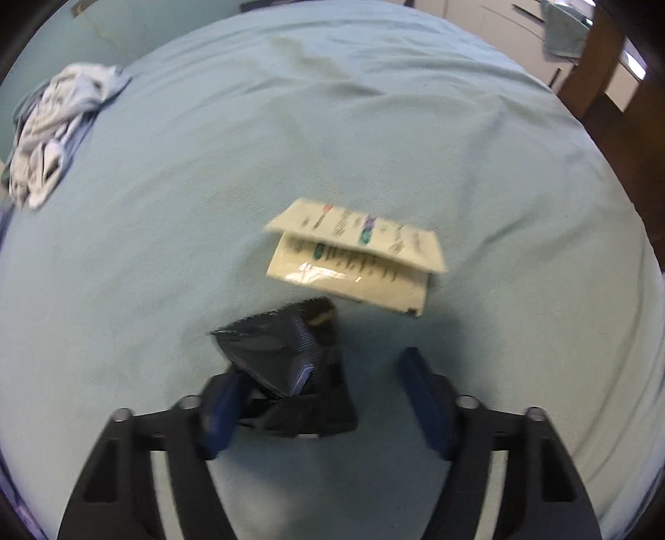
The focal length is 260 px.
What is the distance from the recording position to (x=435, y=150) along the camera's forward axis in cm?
14.2

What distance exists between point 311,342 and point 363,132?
0.135m

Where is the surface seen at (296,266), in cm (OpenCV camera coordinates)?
(-1.5, -0.7, 11.4)

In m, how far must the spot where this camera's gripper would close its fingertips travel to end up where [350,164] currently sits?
0.104

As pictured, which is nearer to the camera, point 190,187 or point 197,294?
point 197,294

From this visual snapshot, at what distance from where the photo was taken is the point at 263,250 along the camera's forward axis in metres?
0.121

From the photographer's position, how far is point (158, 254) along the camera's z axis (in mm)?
121

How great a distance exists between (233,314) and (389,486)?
11.0 centimetres

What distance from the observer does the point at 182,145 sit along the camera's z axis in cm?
14.8

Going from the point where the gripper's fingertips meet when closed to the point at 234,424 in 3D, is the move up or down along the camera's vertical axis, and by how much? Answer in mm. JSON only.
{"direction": "down", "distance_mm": 19}

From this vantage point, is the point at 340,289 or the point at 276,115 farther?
the point at 276,115

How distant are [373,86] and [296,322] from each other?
197mm

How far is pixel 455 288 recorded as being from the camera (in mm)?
115

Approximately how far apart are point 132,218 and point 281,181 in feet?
0.346

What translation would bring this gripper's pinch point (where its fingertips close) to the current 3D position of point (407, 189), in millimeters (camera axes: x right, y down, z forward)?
(44, -87, 1)

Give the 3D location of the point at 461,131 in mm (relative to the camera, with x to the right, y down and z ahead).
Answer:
(99, -114, 149)

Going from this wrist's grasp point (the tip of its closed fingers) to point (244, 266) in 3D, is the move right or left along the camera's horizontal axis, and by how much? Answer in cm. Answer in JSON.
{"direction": "left", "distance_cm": 4.1}

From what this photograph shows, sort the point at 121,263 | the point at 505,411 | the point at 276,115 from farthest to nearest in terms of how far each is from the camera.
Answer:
the point at 276,115 → the point at 121,263 → the point at 505,411

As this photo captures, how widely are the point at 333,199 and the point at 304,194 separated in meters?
0.016

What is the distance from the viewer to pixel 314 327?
0.097 m

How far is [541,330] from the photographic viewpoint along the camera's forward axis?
0.353ft

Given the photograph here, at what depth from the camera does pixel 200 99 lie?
0.168m

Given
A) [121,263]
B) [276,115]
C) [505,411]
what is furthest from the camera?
[276,115]

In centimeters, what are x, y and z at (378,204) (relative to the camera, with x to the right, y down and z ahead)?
(2.6, -4.1, 12.9)

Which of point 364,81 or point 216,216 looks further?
point 364,81

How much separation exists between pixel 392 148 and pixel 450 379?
13.6cm

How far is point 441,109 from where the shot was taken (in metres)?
0.157
